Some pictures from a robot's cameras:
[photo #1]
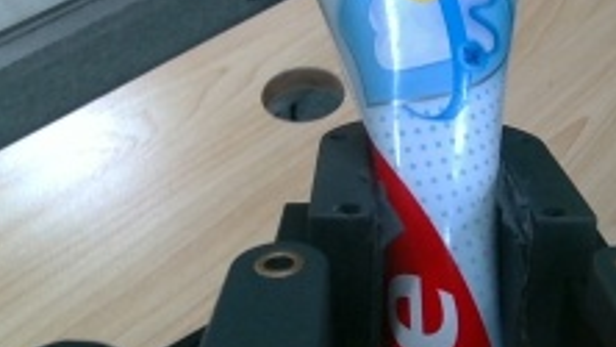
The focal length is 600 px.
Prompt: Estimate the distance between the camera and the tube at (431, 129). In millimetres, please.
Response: Looks like 88 mm.

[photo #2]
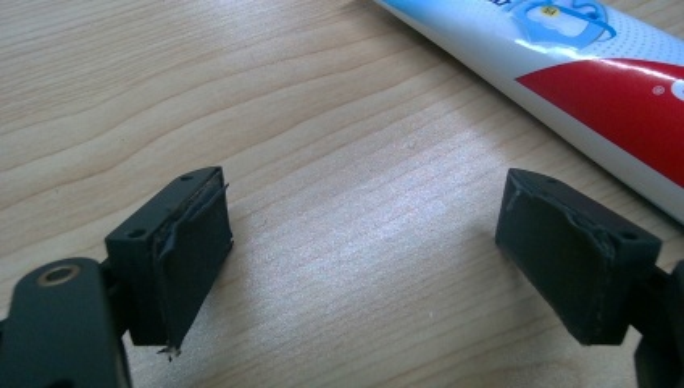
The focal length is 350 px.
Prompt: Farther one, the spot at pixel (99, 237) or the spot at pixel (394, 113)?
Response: The spot at pixel (394, 113), by depth.

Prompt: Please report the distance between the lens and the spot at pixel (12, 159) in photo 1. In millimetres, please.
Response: Maybe 342 mm.

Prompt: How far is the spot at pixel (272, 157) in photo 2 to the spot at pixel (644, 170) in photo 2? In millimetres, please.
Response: Somewhere around 110 mm.

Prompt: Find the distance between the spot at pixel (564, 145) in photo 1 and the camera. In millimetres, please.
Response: Looks like 313 mm.

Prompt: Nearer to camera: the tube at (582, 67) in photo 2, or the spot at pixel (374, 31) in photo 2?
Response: The tube at (582, 67) in photo 2, it seems.

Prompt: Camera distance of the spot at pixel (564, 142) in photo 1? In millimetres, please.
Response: That's 314 mm.

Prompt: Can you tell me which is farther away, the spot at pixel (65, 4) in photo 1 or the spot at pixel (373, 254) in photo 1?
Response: The spot at pixel (65, 4) in photo 1, it's more distant.

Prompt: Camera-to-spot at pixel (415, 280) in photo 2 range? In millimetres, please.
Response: About 100 mm from the camera.

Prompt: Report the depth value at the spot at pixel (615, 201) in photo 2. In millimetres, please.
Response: The camera is 112 mm from the spot at pixel (615, 201) in photo 2.

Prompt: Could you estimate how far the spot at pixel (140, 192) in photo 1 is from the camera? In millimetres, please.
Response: I'd estimate 318 mm.

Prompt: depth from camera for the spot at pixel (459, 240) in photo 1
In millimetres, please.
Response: I'd say 86 mm.

